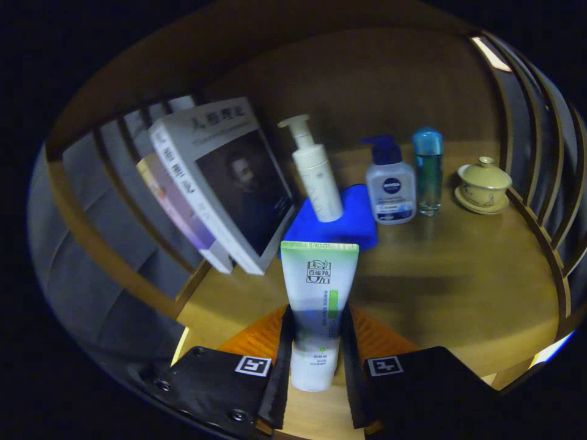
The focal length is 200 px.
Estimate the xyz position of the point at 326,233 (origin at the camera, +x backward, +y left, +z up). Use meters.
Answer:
(-0.261, -0.044, -0.021)

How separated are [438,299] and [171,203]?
0.332 m

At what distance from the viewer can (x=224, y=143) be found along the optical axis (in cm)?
22.5

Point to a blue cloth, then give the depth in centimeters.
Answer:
[353,223], 25.8 centimeters

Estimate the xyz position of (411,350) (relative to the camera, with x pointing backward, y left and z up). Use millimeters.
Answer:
(-62, -53, -71)

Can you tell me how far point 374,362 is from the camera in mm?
55

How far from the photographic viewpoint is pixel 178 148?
0.169 meters

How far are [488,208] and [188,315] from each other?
0.485 m

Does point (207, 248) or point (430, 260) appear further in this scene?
point (207, 248)

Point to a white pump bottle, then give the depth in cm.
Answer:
(315, 171), 24.7 cm

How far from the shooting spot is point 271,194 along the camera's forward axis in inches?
12.02

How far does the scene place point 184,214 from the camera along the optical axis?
0.795 feet

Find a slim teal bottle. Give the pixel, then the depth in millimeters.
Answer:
(428, 171), 194 millimeters

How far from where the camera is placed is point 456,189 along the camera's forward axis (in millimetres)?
230

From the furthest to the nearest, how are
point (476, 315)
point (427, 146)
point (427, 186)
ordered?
1. point (427, 186)
2. point (427, 146)
3. point (476, 315)

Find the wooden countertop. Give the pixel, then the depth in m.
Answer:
[463,293], 0.132 m

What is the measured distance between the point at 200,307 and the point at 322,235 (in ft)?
0.753

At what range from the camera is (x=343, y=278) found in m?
0.108

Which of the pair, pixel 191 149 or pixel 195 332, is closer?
pixel 191 149

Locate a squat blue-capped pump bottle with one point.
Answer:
(391, 186)

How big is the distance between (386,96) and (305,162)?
176 mm

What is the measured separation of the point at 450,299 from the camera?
0.449 feet

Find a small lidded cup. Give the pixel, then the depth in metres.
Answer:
(483, 183), 0.163 metres
